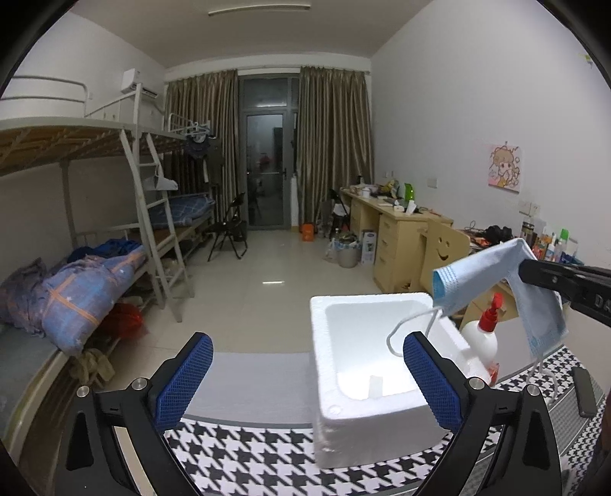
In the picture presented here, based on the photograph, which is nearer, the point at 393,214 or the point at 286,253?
the point at 393,214

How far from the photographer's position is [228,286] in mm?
2129

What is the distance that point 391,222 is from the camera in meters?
1.748

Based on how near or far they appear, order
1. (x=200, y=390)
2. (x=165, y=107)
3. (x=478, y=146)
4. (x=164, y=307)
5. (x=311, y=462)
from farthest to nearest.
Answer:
(x=165, y=107)
(x=164, y=307)
(x=478, y=146)
(x=200, y=390)
(x=311, y=462)

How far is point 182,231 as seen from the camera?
232.0 centimetres

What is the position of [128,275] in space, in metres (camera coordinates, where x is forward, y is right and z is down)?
(1.181, -1.133, 0.063)

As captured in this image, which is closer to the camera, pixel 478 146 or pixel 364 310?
pixel 364 310

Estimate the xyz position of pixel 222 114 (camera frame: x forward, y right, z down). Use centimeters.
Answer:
(282.2, -127.5, -226.8)

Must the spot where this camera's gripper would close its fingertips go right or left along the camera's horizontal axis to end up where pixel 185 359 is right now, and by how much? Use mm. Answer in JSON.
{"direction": "left", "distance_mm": 50}

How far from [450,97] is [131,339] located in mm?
3213

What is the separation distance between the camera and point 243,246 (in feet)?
10.135

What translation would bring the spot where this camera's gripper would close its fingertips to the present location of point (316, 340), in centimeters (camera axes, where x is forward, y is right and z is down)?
(9.9, 0.9, 4.1)

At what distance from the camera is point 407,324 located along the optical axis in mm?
303

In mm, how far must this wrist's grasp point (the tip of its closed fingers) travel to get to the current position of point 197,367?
65

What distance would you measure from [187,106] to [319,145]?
87.75 inches

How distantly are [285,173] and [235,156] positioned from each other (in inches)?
33.13

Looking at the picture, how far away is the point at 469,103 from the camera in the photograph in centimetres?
115.8

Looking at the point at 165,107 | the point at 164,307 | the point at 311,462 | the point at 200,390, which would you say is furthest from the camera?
the point at 165,107

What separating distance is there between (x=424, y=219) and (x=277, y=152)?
2.630 metres

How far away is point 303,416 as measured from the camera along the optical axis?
0.966 ft

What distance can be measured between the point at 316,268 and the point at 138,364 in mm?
1930

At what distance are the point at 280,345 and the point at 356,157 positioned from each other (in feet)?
9.935

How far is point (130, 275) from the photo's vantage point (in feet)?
3.921

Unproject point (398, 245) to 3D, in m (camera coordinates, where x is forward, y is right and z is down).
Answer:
(1.695, 0.697, -0.153)

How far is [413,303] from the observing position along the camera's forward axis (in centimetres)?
29.9

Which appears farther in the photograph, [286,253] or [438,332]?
[286,253]

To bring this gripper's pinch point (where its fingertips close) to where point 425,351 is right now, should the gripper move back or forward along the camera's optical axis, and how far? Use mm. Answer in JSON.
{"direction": "back", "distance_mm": 43}
